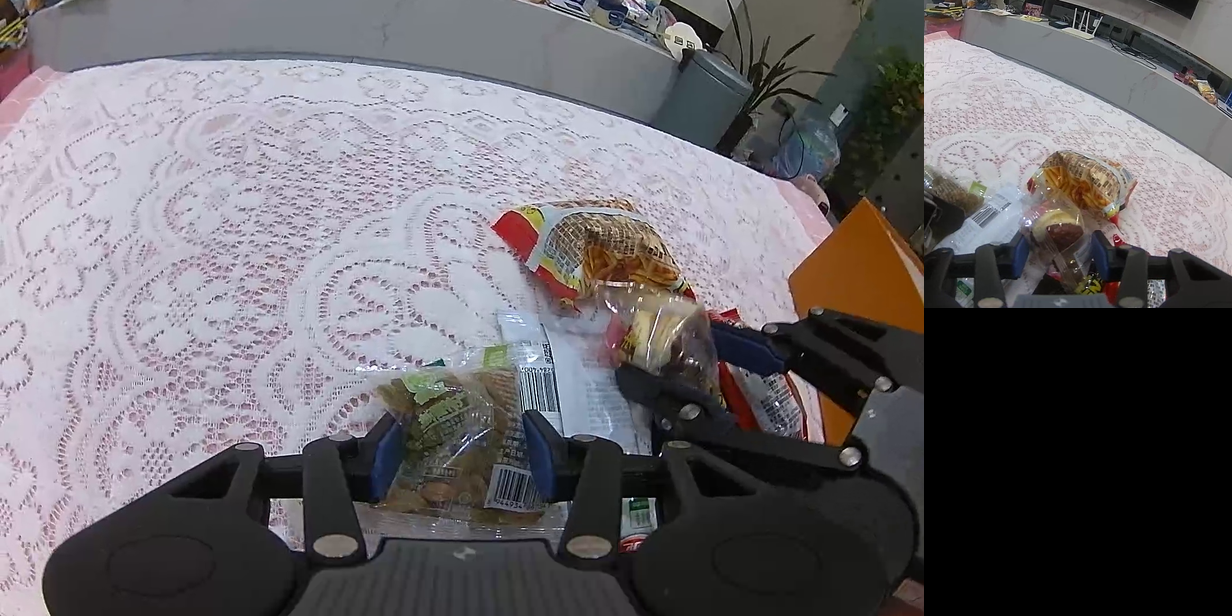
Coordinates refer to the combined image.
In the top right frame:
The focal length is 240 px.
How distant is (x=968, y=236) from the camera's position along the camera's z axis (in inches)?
5.63

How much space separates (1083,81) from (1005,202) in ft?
4.47

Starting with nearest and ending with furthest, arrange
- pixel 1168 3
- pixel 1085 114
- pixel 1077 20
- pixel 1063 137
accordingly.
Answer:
pixel 1063 137 < pixel 1085 114 < pixel 1168 3 < pixel 1077 20

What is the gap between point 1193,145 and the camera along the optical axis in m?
1.32

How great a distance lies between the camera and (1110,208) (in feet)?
0.52

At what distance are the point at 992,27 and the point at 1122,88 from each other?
1049 mm

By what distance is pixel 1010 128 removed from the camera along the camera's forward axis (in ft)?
0.88

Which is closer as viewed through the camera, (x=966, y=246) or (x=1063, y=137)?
(x=966, y=246)

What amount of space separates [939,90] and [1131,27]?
1442 mm

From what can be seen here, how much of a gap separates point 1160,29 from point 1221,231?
143.4cm

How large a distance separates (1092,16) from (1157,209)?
1.51 m

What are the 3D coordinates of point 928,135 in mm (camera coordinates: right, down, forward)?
(-156, -23, 217)

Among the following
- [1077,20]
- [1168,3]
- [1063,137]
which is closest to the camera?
[1063,137]

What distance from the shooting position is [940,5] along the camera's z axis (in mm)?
1437

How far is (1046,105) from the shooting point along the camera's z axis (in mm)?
333

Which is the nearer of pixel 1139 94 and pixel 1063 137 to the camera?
pixel 1063 137

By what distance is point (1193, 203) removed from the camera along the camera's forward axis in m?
0.27

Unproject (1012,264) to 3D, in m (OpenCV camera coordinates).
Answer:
(-0.026, 0.044, 0.085)

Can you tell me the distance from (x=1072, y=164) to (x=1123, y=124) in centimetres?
20.4

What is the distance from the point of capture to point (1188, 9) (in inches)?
43.03

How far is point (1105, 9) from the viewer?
1.39 metres

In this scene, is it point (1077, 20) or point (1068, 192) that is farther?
point (1077, 20)

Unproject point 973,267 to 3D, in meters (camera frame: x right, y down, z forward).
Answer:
(-0.039, 0.042, 0.076)
